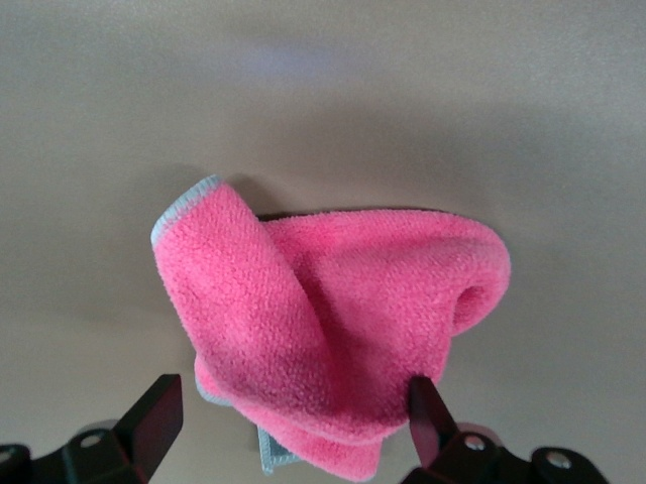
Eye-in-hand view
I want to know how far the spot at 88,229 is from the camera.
Approximately 181 mm.
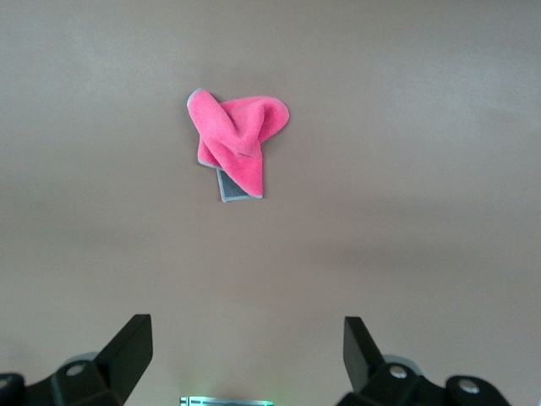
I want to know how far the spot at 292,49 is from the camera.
Approximately 515 mm.
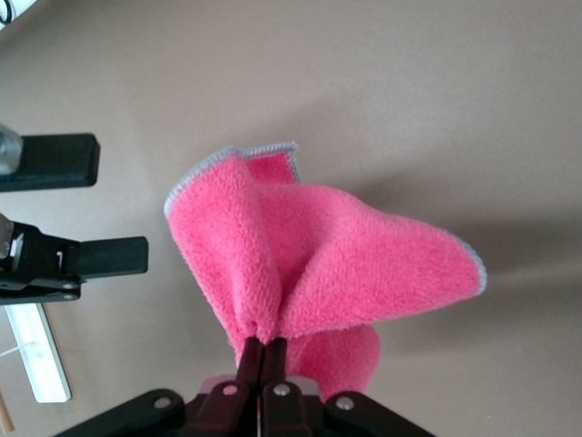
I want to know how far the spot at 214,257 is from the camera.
Approximately 153 mm.
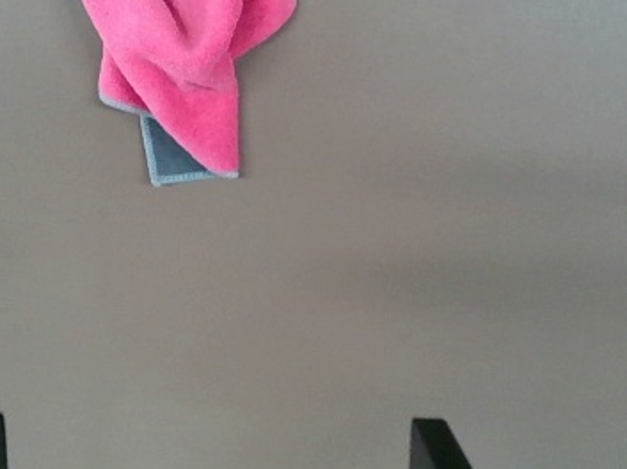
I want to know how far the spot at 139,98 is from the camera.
Approximately 510 mm.
